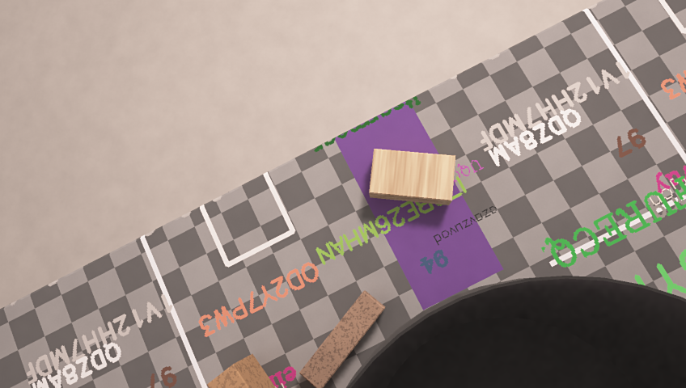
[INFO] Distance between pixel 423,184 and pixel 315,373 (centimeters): 15
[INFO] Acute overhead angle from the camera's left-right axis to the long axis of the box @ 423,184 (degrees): 7
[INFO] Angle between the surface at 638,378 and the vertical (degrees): 25
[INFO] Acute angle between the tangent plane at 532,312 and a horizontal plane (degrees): 66
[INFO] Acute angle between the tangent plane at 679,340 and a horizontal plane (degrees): 80
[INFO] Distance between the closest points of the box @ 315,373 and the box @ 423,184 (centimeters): 7
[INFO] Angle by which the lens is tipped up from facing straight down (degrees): 11
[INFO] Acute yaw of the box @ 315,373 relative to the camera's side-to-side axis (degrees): 51
